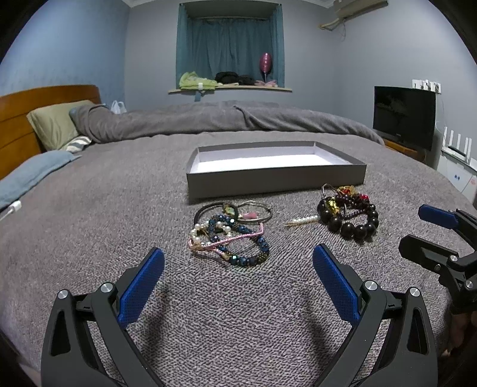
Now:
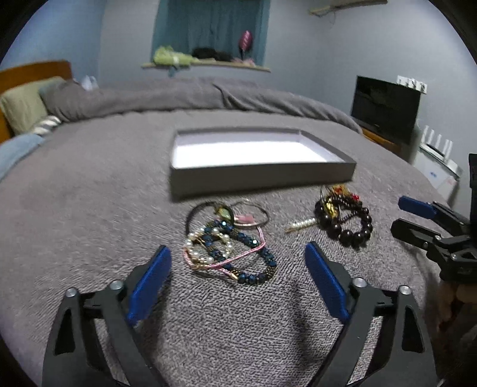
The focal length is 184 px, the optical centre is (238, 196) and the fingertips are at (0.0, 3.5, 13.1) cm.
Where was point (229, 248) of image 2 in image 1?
[229, 237]
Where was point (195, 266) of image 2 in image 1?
[193, 247]
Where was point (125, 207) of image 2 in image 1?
[146, 208]
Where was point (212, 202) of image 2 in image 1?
[221, 203]
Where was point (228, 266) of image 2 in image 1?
[222, 248]
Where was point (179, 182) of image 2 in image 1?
[193, 187]
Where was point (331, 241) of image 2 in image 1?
[331, 234]
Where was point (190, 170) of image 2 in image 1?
[202, 174]
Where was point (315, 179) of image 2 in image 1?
[324, 183]
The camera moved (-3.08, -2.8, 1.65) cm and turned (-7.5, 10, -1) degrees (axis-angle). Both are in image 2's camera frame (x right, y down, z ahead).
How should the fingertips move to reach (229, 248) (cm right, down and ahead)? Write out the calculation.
Same point in image 1: (229, 237)
Lens distortion: small
With the camera's turn undone = (229, 237) rotated by (7.5, -10, 1) degrees = (196, 212)
Disparity in y = 212 − 248 = -36 px
Pixels from centre = 212 − 196 = 16 px
Depth = (focal length × move down − pixels from centre × move ahead) ÷ disparity = (184 × (-2.8) − 16 × 1.65) ÷ (-36) = (-515.2 − 26.4) ÷ (-36) = -541.6 ÷ (-36) = 15.0 cm
Right of the camera = (x − centre x) × depth ÷ focal length = (229 − 238) × 15.0 ÷ 184 = -0.7 cm
Down from the camera = (y − centre y) × depth ÷ focal length = (248 − 196) × 15.0 ÷ 184 = 4.2 cm
Offset = (right, down, depth) − fingertips = (-0.7, 4.2, 15.0) − (0.0, 3.5, 13.1) = (-0.7, 0.7, 1.9) cm
Between the fingers? no
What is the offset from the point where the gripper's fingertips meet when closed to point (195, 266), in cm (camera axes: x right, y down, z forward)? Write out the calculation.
Same point in image 1: (193, 247)
Lens distortion: small
With the camera's turn undone = (193, 247) rotated by (7.5, -10, 1) degrees = (158, 223)
Disparity in y = 223 − 266 = -43 px
Pixels from centre = 223 − 196 = 27 px
Depth = (focal length × move down − pixels from centre × move ahead) ÷ disparity = (184 × (-2.8) − 27 × 1.65) ÷ (-43) = (-515.2 − 44.55) ÷ (-43) = -559.75 ÷ (-43) = 13.0 cm
Right of the camera ≈ -3.3 cm
Down from the camera ≈ 5.3 cm
Offset = (right, down, depth) − fingertips = (-3.3, 5.3, 13.0) − (0.0, 3.5, 13.1) = (-3.3, 1.8, -0.1) cm
Between the fingers? maybe
